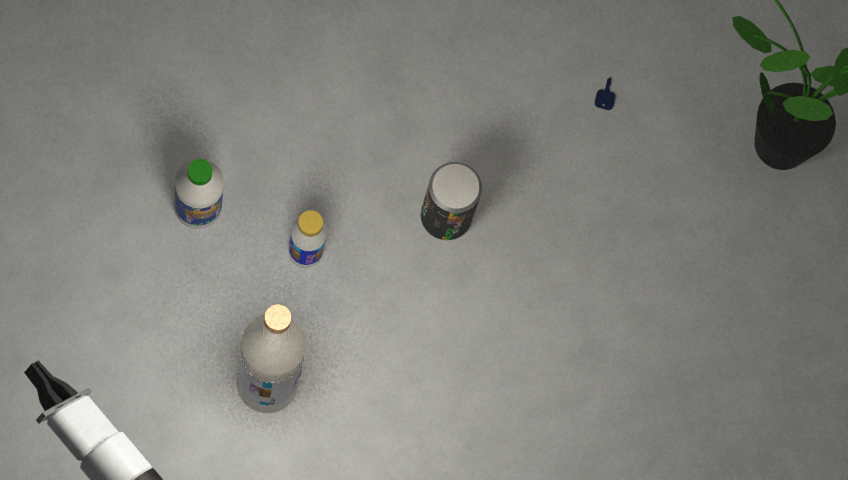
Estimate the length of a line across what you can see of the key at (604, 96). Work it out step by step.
Physical span ≈ 4.3 cm
Edge pixels: (602, 108), (610, 77)
Span in pixels = √((610 − 602)² + (108 − 77)²) = 32 px
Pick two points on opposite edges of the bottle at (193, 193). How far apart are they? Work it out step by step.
Physical span ≈ 5.7 cm
Edge pixels: (175, 192), (222, 195)
Span in pixels = √((222 − 175)² + (195 − 192)²) = 47 px
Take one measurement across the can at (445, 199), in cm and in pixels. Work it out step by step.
Physical span ≈ 6.3 cm
Edge pixels: (426, 193), (475, 209)
Span in pixels = √((475 − 426)² + (209 − 193)²) = 52 px
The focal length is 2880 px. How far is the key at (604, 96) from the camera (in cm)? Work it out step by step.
Distance = focal length × physical span ÷ span in pixels = 2880 × 4.3 ÷ 32 = 387.0 cm
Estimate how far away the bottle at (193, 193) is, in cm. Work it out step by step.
Distance = focal length × physical span ÷ span in pixels = 2880 × 5.7 ÷ 47 = 349.3 cm
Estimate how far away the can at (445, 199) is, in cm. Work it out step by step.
Distance = focal length × physical span ÷ span in pixels = 2880 × 6.3 ÷ 52 = 348.9 cm
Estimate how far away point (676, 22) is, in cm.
377.6
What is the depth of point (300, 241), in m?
3.542
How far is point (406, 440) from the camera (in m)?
3.575
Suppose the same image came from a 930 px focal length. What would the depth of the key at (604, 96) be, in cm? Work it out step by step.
Distance = focal length × physical span ÷ span in pixels = 930 × 4.3 ÷ 32 = 125.0 cm
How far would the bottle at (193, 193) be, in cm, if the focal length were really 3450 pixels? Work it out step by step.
Distance = focal length × physical span ÷ span in pixels = 3450 × 5.7 ÷ 47 = 418.4 cm
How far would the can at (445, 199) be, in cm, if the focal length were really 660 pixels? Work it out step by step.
Distance = focal length × physical span ÷ span in pixels = 660 × 6.3 ÷ 52 = 80.0 cm
